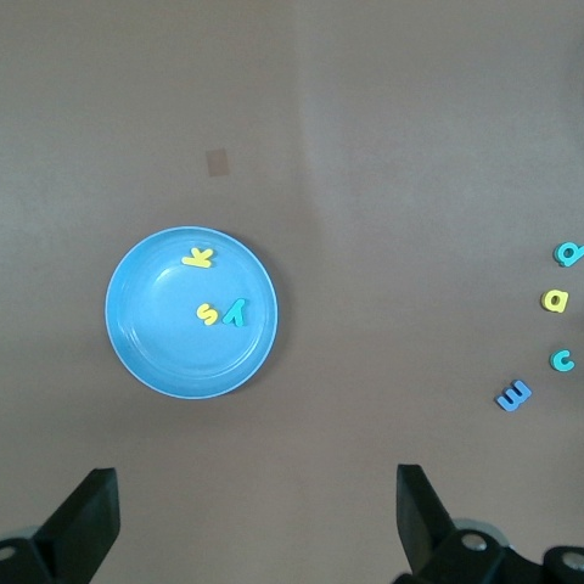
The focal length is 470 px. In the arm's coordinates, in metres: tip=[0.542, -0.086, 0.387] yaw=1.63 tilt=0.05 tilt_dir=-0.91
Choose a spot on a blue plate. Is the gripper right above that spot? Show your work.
Blue plate: pixel (166, 340)
Spot straight below the gripper: (295, 311)
Error right in the picture ≈ -0.154 m
Error up in the picture ≈ -0.033 m
Picture right, in the arm's axes = (cos(yaw), sin(yaw)) = (cos(1.63), sin(1.63)) = (-0.059, 0.998)
Picture up, in the arm's axes = (-sin(yaw), cos(yaw)) = (-0.998, -0.059)
Move = error right · picture right + error up · picture up = -0.154 · (-0.059, 0.998) + (-0.033) · (-0.998, -0.059) = (0.042, -0.152) m
New position = tip + move = (0.542, -0.086) + (0.042, -0.152) = (0.584, -0.238) m
Distance to move = √(0.042² + (-0.152)²) = 0.158 m
Lined up (within 0.02 m)? 0.158 ≥ 0.02, so no
